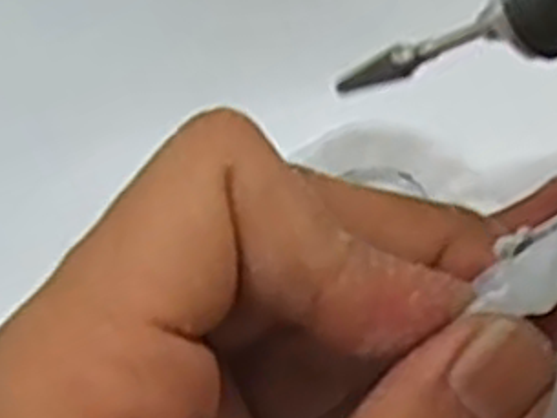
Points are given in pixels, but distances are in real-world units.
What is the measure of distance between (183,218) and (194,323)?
15mm

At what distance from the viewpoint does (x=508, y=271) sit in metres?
0.167

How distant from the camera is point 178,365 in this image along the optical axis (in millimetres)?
156

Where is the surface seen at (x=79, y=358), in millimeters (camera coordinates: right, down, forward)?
(-27, 20, 150)

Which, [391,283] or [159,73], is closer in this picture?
[391,283]

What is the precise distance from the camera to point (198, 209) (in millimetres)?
157

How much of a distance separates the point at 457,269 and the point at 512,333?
0.058ft

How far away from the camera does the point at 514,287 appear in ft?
0.550

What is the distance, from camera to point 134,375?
151mm

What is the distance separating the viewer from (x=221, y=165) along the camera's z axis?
16.1 cm

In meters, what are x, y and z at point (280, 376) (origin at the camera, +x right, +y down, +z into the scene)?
(0.000, 0.029, 0.192)

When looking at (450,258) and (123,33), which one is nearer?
(450,258)

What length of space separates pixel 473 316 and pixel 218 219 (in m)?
0.041

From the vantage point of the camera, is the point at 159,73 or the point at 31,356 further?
the point at 159,73

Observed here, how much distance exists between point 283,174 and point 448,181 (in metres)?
0.088

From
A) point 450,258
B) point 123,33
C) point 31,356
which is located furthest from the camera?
point 123,33

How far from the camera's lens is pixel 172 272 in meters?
0.155

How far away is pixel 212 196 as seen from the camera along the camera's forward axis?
0.522 ft

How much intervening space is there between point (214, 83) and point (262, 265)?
0.152 meters

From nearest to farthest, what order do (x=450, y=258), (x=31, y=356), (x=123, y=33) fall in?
(x=31, y=356)
(x=450, y=258)
(x=123, y=33)

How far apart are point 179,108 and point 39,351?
0.161 m

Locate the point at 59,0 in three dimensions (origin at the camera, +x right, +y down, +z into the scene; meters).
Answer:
(-0.058, -0.055, 0.297)

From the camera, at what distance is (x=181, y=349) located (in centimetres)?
15.6
